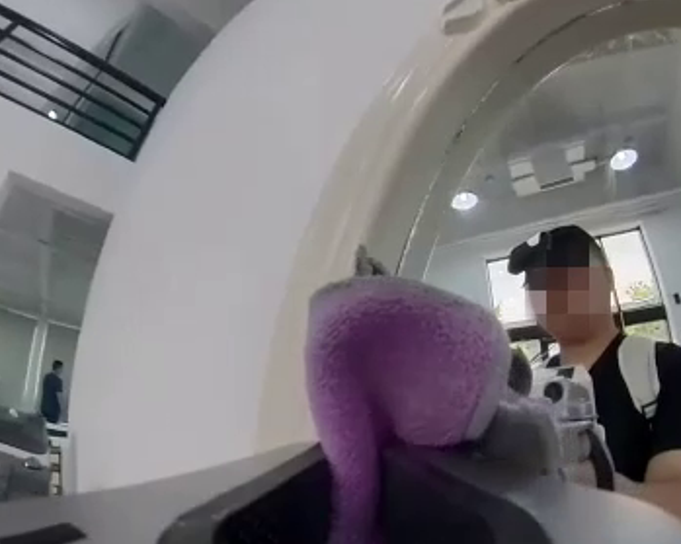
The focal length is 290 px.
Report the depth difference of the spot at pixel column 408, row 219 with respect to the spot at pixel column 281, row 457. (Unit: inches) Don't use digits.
Three inches.
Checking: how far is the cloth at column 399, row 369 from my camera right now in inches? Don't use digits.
Four inches.
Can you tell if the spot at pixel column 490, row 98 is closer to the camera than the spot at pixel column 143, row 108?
Yes.
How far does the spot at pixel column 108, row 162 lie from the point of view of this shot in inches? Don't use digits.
Sixty-nine inches.
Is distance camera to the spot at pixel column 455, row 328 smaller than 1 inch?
No.
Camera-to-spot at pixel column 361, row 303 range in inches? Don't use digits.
Four inches.
